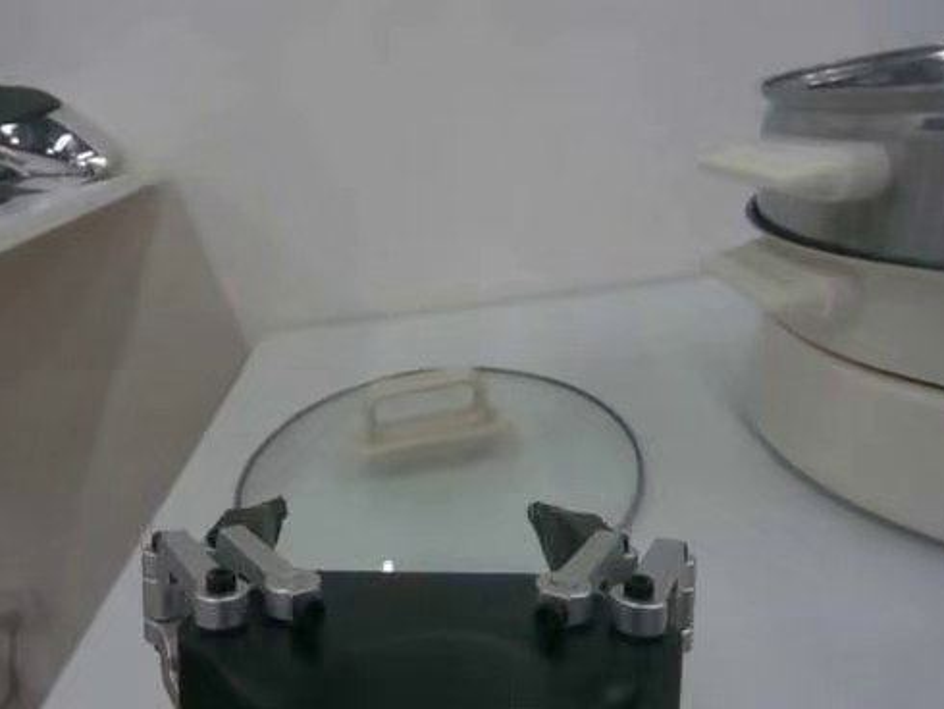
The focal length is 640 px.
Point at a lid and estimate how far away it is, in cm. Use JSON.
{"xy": [409, 467], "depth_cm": 45.1}
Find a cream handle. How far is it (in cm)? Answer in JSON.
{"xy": [823, 170], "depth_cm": 27.8}
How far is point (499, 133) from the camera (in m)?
0.64
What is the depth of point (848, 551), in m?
0.33
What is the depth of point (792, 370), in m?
0.36
